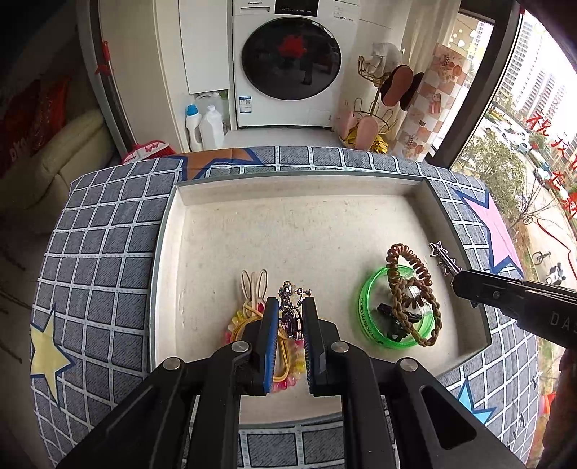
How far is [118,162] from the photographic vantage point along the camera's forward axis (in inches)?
38.24

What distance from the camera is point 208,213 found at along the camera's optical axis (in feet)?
0.725

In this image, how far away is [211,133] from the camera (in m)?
1.013

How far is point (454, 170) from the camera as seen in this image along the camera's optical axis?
93.6 cm

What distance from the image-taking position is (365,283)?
185 millimetres

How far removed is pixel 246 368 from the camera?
0.074 m

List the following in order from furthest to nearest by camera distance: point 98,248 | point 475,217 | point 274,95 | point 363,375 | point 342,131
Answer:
point 342,131, point 274,95, point 475,217, point 98,248, point 363,375

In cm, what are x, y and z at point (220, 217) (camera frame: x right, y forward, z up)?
(-7.2, 22.0, 3.0)

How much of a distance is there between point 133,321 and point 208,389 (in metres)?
0.161

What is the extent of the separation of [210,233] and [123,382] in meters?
0.174

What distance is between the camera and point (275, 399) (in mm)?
142

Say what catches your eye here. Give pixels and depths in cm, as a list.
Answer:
- tray (169, 231): 18.4 cm
- small dangling earring (288, 301): 12.6 cm
- checkered pillar (432, 105): 62.3 cm

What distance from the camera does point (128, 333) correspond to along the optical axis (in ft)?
0.509

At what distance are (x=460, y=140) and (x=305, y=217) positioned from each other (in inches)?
43.47

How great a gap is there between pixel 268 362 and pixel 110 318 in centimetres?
19.1

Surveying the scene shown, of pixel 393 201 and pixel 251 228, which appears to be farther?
pixel 393 201

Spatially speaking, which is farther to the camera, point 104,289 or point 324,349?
point 104,289

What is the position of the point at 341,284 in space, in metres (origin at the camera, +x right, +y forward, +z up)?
(0.045, 0.193, -0.033)
